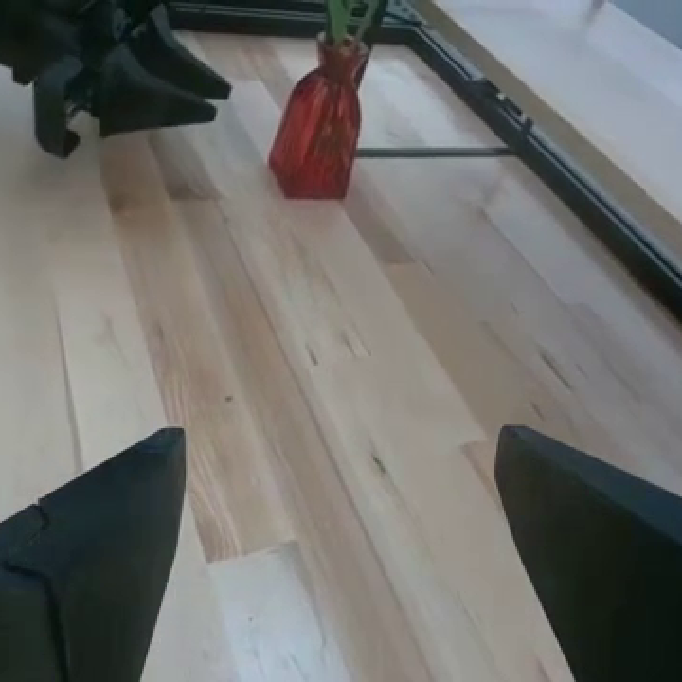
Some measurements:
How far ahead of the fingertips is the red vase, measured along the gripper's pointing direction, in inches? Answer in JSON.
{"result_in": 15}
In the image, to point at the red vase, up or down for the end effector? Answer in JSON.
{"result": "up"}
